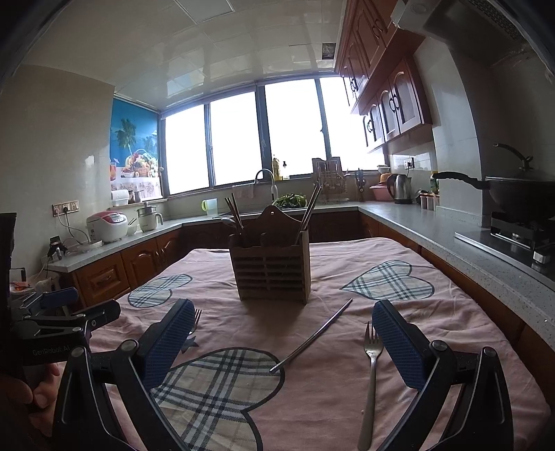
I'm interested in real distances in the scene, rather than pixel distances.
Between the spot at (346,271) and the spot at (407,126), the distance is 990mm.
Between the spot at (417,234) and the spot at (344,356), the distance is 499mm.
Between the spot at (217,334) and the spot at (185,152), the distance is 2559mm.
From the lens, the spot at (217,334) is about 312mm away.
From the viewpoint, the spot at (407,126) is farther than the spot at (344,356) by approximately 696mm.
